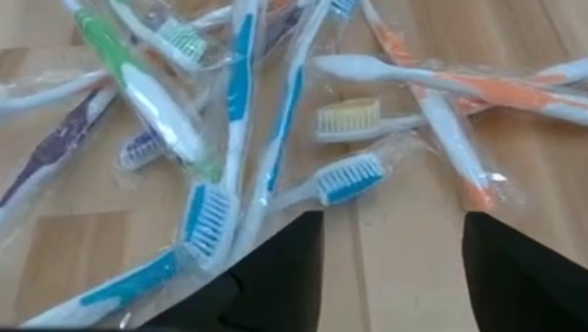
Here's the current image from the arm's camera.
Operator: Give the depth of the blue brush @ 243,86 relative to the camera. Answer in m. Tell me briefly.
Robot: I'd say 0.215 metres.
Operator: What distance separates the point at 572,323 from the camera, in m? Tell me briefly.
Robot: 0.060 metres.
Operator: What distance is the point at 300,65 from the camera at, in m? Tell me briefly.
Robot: Maybe 0.218 metres.
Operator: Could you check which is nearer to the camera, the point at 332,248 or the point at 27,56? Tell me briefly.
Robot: The point at 332,248 is nearer the lens.
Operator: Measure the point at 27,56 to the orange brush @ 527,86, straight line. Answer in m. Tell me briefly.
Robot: My estimate is 0.251 metres.
